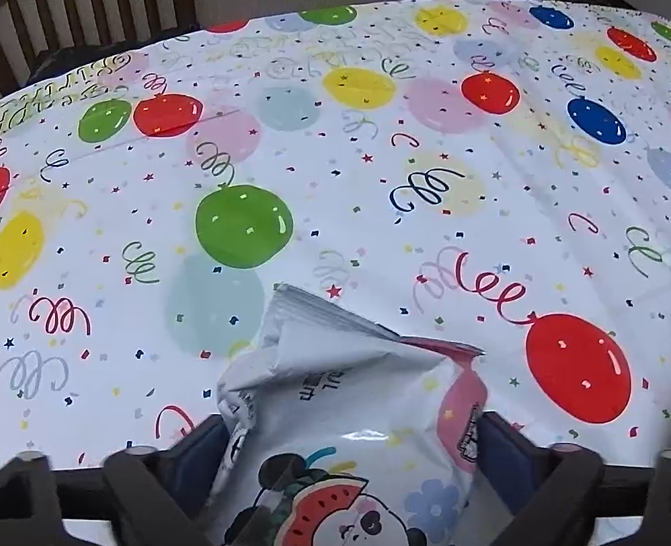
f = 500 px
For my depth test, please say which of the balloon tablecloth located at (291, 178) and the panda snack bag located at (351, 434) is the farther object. My answer is the balloon tablecloth.
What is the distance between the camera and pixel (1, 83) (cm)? Looks like 78.9 cm.
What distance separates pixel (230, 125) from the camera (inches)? I'd say 10.5 in.
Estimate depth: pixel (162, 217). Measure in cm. Roughly 22.8 cm.
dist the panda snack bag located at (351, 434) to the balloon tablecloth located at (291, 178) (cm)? It's about 14.2 cm.
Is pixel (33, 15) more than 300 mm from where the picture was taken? yep
